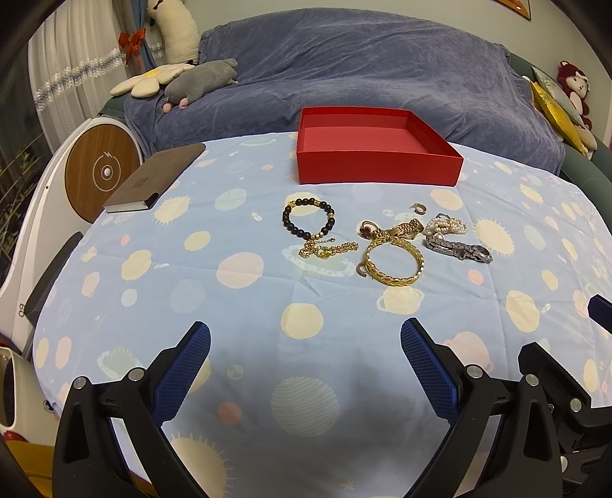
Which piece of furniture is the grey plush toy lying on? The grey plush toy is lying on the sofa.
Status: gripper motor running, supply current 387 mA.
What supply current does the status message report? 387 mA
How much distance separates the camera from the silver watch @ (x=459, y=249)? Looks like 21.9 centimeters.
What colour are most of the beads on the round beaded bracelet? Most of the beads on the bracelet are black.
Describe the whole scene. A table with a patterned light blue cloth holds an open red box, a brown book and a scattering of jewellery, including bracelets and a chain. Behind it is a sofa draped in a blue-grey cover, with plush toys and cushions at its ends. Dark gripper fingers with blue pads reach in from the bottom of the view.
